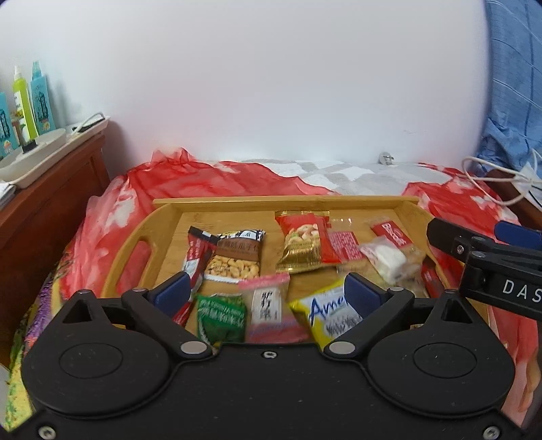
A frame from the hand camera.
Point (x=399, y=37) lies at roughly 39.1 cm from the camera.
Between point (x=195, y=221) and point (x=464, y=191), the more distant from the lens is point (x=464, y=191).
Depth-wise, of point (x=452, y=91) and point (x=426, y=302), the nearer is point (x=426, y=302).
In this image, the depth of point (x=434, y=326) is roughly 6.1 cm.
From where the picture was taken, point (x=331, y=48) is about 42.1 cm away.
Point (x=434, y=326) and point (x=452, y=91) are 65.3 cm apart.
